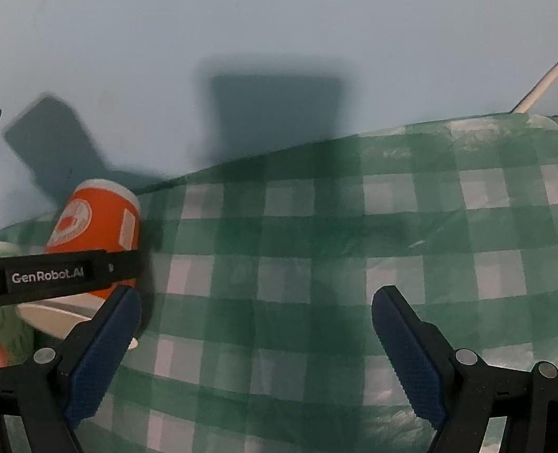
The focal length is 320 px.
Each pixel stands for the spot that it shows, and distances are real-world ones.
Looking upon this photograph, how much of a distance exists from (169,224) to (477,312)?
0.748 ft

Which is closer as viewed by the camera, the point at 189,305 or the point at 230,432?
the point at 230,432

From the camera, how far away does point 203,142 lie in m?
0.231

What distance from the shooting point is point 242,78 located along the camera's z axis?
0.592 ft

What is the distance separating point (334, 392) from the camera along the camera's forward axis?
0.545ft

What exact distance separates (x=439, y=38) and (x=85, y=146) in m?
0.267

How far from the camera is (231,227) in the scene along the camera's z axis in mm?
231

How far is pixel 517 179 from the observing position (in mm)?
181

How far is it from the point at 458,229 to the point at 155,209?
0.231 m

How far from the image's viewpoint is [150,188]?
0.272m

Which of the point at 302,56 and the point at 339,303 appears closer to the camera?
the point at 302,56

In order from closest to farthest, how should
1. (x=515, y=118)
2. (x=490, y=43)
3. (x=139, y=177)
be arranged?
(x=490, y=43)
(x=515, y=118)
(x=139, y=177)

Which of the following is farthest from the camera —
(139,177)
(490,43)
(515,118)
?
(139,177)

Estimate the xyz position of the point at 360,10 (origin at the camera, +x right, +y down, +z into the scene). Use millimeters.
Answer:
(45, -112, 139)

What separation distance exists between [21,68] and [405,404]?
1.028 feet

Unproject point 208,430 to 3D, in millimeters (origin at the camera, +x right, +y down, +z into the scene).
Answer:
(-42, 130, 172)

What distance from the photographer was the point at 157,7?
130mm

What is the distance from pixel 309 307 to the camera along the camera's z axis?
19.2 centimetres

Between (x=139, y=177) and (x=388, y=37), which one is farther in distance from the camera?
(x=139, y=177)

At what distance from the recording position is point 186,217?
246 mm

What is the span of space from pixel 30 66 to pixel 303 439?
0.286 m

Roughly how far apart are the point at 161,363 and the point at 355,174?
0.619 feet

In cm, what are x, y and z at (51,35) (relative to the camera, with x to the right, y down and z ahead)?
(-13.1, -11.0, 12.9)
